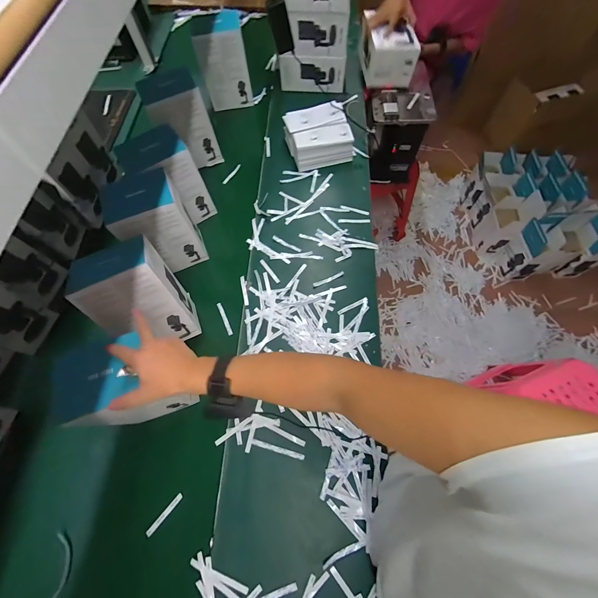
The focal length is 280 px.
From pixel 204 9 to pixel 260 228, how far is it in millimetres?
1251

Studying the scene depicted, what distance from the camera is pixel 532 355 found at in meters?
1.349

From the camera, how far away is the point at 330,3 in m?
0.839

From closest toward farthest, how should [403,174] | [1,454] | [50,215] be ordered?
1. [1,454]
2. [50,215]
3. [403,174]

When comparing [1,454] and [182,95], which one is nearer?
[1,454]

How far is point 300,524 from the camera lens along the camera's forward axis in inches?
22.03

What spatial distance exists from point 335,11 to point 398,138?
1.382ft

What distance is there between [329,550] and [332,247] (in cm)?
67.5

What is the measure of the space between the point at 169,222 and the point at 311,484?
25.21 inches

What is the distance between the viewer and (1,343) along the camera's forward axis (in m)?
0.672

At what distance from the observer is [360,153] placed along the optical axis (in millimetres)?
936

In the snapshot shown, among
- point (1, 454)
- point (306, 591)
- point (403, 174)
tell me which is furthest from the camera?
point (403, 174)

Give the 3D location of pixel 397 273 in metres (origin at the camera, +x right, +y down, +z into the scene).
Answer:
(0.536, -0.140, 1.548)

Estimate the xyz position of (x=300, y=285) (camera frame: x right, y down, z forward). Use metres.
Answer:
(0.005, -0.035, 0.763)

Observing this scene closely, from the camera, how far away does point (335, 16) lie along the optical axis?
86.5 centimetres

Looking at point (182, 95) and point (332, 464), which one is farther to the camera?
point (182, 95)

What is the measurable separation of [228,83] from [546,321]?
1724 millimetres

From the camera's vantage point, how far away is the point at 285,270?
782mm

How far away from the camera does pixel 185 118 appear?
0.808 m

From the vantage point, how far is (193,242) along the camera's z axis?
0.741 meters

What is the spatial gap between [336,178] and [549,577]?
91.3 centimetres

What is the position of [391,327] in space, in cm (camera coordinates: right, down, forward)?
(46.8, 14.4, 144.0)

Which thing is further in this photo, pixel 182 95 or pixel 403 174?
pixel 403 174
